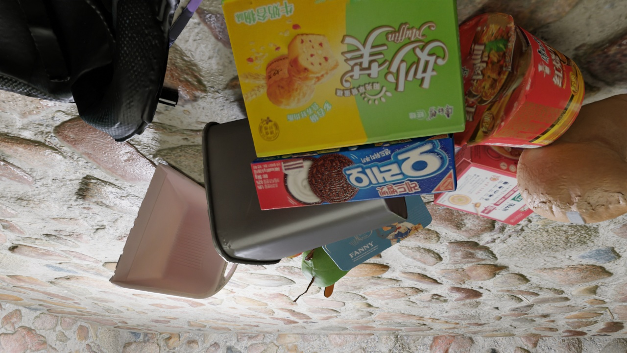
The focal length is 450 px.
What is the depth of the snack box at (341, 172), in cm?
47.0
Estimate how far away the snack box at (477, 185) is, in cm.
61.0
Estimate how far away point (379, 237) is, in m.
0.682
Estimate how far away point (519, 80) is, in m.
0.430
